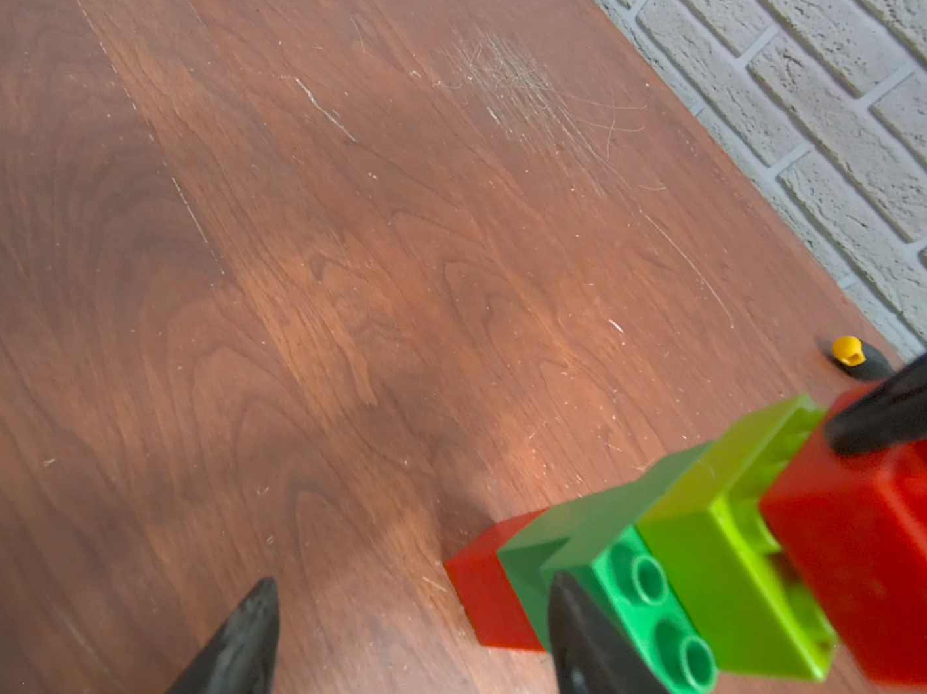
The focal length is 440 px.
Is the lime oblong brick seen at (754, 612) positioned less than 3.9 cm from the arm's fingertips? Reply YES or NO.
NO
